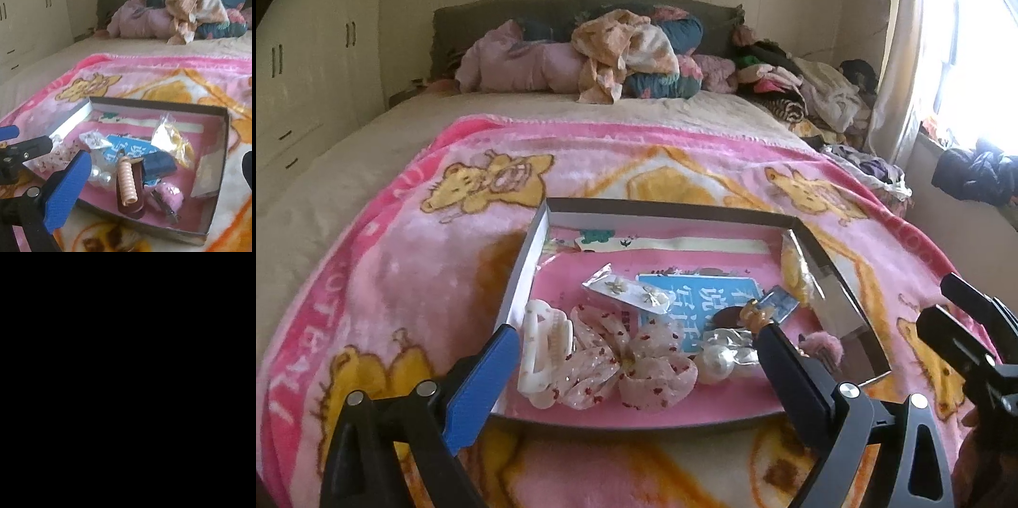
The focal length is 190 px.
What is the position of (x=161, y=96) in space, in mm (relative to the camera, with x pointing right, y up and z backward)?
(84, 72, -440)

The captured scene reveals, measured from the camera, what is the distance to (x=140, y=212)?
193 mm

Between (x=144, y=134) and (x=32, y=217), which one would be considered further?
(x=144, y=134)

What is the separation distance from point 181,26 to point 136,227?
1.09 m

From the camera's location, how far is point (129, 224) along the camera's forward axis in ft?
0.59

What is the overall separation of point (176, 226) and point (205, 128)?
0.607ft

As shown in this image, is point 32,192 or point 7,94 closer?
point 32,192

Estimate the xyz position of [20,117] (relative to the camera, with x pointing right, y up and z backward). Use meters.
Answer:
(-0.308, 0.014, -0.480)

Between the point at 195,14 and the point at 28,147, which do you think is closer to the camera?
the point at 28,147

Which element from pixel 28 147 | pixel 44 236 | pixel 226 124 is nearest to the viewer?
pixel 44 236

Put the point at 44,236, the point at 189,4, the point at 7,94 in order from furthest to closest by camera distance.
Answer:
the point at 189,4 → the point at 7,94 → the point at 44,236

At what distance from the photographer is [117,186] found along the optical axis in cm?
22.3

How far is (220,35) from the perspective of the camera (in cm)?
91.7

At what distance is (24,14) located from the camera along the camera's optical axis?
1.92 meters

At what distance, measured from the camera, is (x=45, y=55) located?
2420mm

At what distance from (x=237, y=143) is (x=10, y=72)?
2.53 m

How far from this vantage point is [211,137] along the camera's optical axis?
28.6 centimetres

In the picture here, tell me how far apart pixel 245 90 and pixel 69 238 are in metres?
0.47

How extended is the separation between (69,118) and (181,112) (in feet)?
0.75

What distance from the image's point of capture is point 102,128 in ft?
1.22

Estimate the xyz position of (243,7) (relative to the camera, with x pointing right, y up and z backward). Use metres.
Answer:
(1.016, 1.060, -1.177)

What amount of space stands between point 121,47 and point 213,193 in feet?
3.60

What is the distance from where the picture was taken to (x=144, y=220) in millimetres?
201
